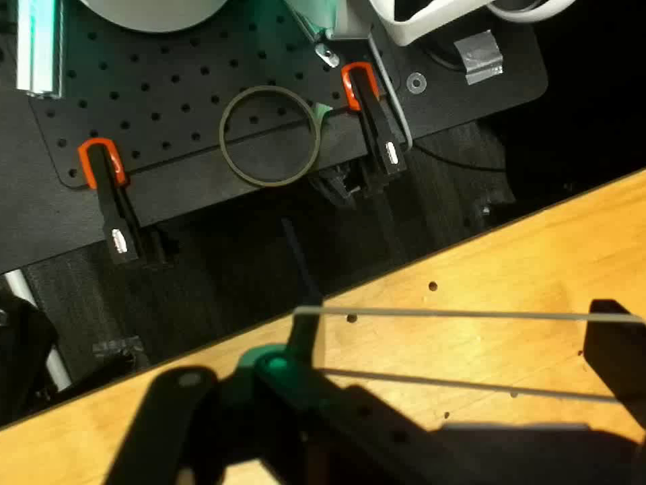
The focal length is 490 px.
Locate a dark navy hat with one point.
This photo doesn't show any dark navy hat.

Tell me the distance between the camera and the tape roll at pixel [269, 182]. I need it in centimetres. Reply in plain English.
Estimated at 44.8 cm.

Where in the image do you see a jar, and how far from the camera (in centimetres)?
I can't tell, because I don't see any jar.

